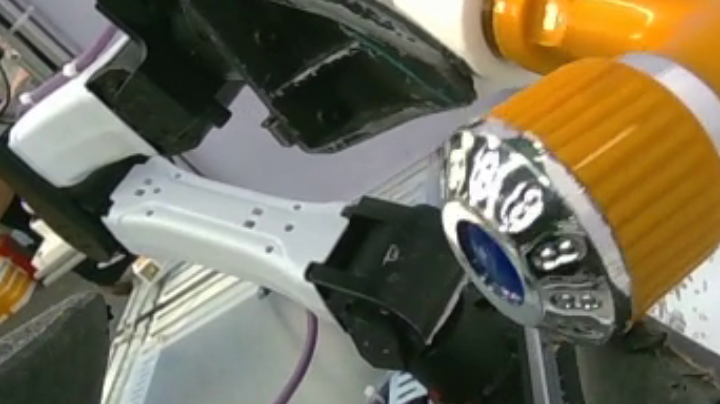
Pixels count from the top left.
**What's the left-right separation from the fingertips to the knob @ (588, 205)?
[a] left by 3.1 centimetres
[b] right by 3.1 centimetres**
b

